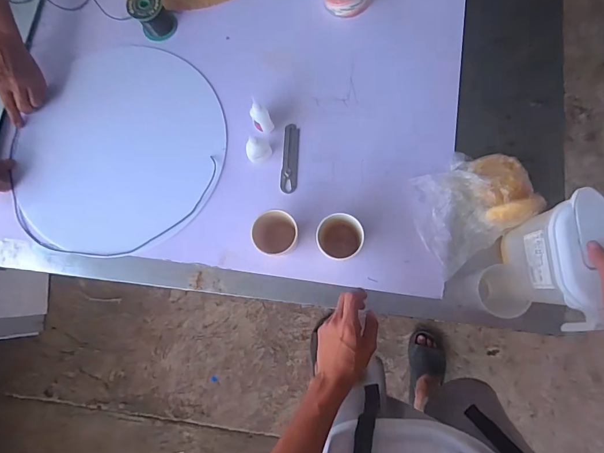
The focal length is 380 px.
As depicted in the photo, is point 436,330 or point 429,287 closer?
point 429,287

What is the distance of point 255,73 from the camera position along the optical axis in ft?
2.451

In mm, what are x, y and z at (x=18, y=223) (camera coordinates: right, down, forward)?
(-531, -7, 731)

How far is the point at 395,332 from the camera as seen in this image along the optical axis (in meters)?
1.346

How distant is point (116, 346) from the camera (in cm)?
148.9

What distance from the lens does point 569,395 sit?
1240 millimetres

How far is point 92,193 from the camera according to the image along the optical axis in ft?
2.567

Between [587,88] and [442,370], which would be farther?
[587,88]

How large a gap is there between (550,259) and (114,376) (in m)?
1.514

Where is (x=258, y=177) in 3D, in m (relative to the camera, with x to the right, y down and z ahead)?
(-0.080, -0.091, 0.701)

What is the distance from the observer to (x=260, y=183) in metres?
0.700

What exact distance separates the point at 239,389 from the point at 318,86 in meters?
1.125

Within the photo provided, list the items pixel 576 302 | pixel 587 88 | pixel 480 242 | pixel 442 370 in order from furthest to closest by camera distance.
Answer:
1. pixel 587 88
2. pixel 442 370
3. pixel 480 242
4. pixel 576 302

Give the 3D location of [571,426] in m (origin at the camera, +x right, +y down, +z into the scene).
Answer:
(0.887, 0.656, 1.231)

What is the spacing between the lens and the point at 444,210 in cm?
61.5

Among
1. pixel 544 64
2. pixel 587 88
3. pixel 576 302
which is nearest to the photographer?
pixel 576 302

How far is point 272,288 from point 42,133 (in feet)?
1.801

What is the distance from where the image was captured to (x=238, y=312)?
142.6 cm

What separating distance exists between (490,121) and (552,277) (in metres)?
0.365

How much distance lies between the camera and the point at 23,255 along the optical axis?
2.428ft

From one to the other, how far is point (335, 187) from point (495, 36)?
18.01 inches

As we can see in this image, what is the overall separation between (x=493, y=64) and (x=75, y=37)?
0.831 metres

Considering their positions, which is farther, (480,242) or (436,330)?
(436,330)
